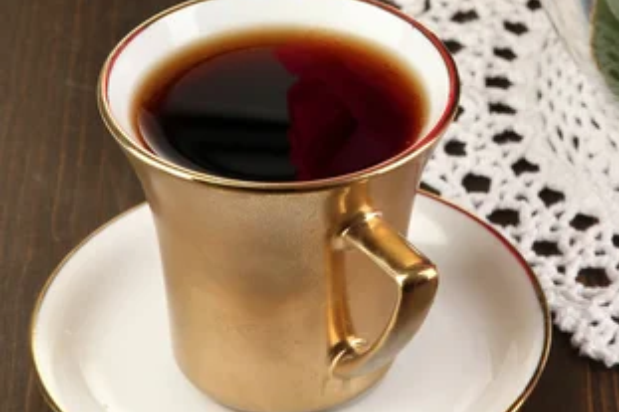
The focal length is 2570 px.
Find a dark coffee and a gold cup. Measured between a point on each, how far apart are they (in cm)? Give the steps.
Dark coffee: pixel (281, 106), depth ≈ 56.9 cm
Gold cup: pixel (285, 241), depth ≈ 53.9 cm
Difference in the image plane ≈ 2.7 cm
Depth difference = 56.9 − 53.9 = 3.0 cm
Straight-line distance = √(difference in the image plane² + depth difference²) = √(2.7² + 3.0²) = 4.0 cm
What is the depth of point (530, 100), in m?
0.70
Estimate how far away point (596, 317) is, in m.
0.61
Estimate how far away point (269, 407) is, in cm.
56.1
